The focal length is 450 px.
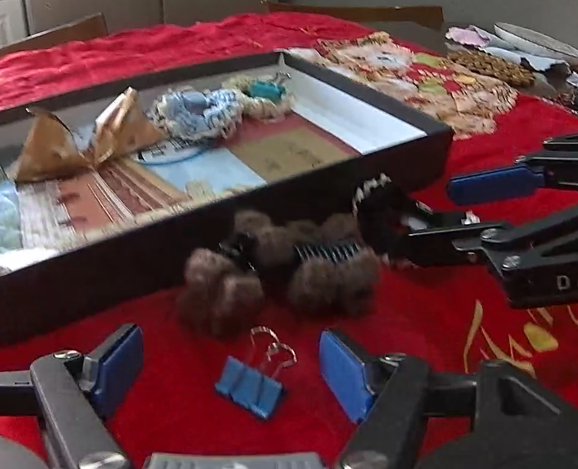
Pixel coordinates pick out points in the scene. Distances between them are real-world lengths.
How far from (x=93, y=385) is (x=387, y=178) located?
21.1 cm

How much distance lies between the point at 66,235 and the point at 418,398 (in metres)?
0.217

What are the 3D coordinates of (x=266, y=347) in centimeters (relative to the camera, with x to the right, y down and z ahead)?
(-0.9, 4.9, 19.2)

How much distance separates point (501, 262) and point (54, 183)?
0.272 meters

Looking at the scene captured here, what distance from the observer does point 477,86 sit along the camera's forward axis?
0.501 m

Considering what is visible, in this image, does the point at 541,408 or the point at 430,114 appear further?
the point at 430,114

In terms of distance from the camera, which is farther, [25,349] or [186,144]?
[186,144]

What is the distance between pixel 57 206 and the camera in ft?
0.839

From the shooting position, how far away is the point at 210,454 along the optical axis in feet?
0.494

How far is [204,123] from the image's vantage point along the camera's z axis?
0.309 metres

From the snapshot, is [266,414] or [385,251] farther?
[385,251]

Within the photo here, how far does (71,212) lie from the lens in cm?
25.1

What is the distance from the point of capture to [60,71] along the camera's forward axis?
0.465 metres

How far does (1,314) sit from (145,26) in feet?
4.679

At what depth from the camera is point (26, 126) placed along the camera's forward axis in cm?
31.4

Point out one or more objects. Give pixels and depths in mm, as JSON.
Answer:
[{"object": "binder clip", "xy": [247, 388], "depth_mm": 171}, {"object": "matt black box", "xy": [181, 227], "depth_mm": 201}, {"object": "quilted red cloth", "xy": [300, 426], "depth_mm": 162}]

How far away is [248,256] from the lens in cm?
19.5

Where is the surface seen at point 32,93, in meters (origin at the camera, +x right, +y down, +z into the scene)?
(-0.283, -0.159, 0.427)
